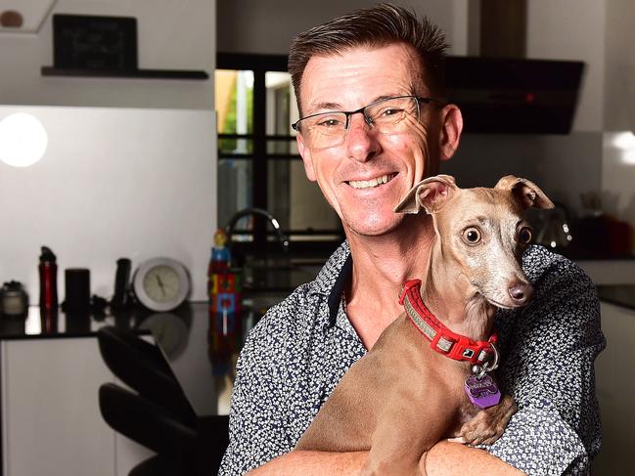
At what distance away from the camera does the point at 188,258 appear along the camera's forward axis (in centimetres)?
408

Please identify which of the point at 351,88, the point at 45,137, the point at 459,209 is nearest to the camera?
the point at 459,209

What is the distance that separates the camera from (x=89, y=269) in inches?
158

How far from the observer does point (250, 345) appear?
1.44 m

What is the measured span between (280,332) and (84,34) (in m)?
3.08

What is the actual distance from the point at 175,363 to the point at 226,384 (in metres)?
0.36

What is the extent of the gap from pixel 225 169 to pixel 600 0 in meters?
2.51

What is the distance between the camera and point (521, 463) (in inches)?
40.8

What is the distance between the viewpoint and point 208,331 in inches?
128

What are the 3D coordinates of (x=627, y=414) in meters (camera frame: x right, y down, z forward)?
(1.13, 0.65, 3.19)

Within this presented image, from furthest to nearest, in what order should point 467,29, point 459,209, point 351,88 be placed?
point 467,29 > point 351,88 > point 459,209

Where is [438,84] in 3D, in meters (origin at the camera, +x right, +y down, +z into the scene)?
(0.19, -0.24, 1.38)

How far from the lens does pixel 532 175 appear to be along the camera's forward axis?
609 centimetres

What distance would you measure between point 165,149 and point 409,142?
9.55ft

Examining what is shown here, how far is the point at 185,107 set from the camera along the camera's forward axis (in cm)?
427

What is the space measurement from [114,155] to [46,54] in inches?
24.5

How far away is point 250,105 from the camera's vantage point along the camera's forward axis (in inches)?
221

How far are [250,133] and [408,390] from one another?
469 cm

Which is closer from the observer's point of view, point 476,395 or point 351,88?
point 476,395

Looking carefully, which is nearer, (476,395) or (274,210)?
(476,395)

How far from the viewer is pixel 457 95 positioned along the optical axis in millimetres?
5328

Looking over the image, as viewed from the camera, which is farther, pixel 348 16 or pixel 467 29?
pixel 467 29

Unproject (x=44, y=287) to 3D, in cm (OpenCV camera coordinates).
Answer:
(-121, 22, 387)
